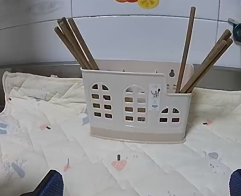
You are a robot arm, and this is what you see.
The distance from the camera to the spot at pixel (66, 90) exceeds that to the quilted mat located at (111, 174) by 16.3 cm.
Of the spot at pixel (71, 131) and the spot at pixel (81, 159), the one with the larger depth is the spot at pixel (71, 131).
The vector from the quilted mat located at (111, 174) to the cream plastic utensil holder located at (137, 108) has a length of 12.3 cm.
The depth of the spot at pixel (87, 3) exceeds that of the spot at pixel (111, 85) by 8.5 cm.
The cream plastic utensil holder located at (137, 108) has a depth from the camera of 36.6 cm.
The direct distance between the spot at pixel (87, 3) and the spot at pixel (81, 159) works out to 33.5 cm.
